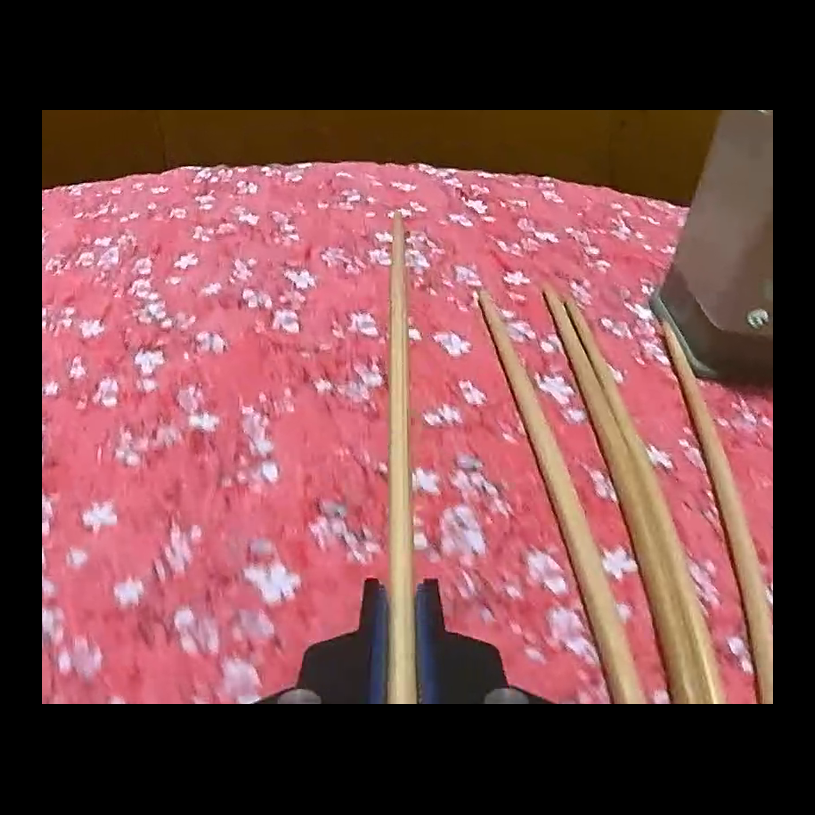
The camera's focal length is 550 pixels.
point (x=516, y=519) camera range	15 centimeters
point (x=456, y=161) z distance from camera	126 centimeters
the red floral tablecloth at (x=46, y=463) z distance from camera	15 centimeters
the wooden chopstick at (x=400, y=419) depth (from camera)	16 centimeters
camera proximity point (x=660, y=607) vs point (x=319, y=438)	Point (x=660, y=607)
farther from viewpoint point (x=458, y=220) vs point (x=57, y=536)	Point (x=458, y=220)
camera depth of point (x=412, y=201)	27 centimeters
